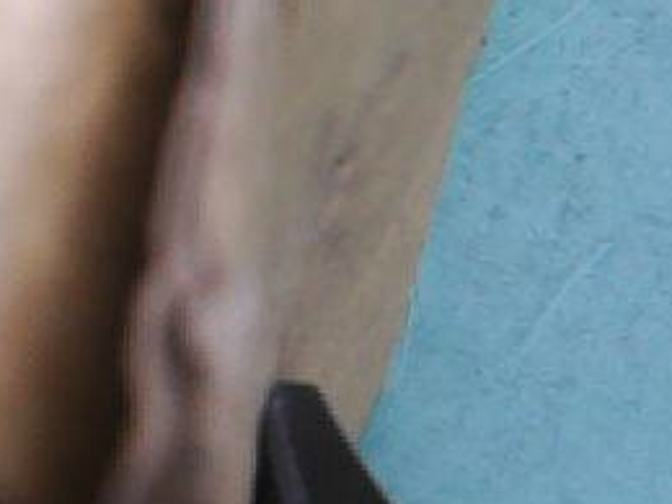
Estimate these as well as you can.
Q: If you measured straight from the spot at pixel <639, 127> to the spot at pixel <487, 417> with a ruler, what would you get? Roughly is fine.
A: 0.06 m
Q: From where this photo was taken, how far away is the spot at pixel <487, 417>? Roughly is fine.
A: 0.23 m
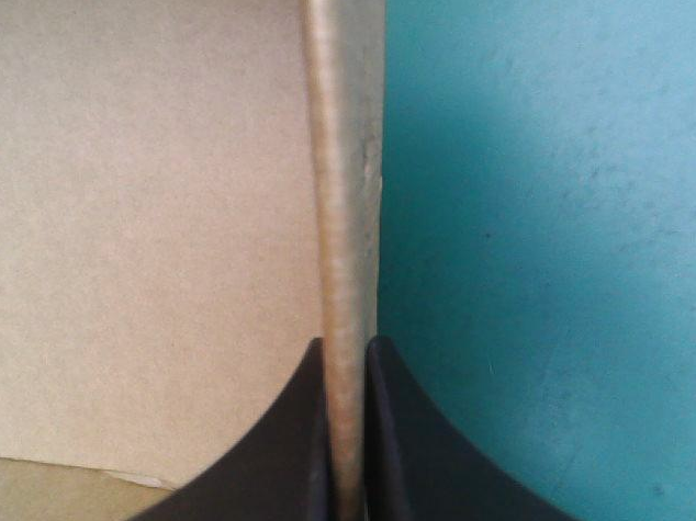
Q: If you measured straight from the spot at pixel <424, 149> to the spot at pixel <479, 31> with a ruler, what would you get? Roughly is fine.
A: 0.05 m
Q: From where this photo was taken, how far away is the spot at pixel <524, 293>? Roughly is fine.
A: 0.23 m
